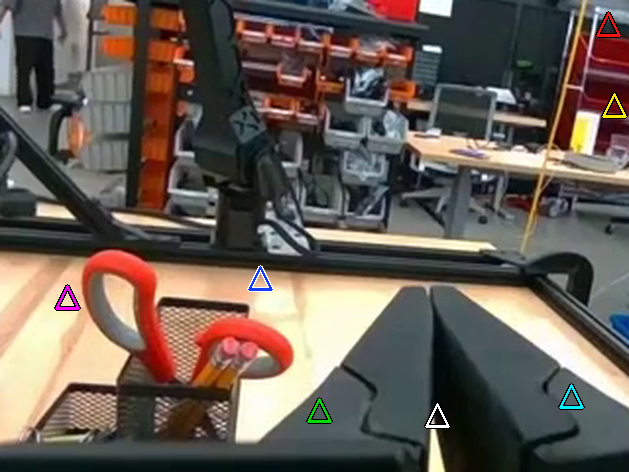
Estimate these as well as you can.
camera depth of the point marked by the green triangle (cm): 6.6
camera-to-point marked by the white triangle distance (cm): 8.9
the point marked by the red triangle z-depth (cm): 471.0
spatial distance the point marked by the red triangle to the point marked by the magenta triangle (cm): 511.2
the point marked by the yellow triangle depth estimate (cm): 344.1
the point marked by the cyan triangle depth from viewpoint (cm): 6.5
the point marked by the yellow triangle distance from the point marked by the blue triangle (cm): 334.8
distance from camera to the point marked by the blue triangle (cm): 70.0
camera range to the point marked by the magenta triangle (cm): 59.9
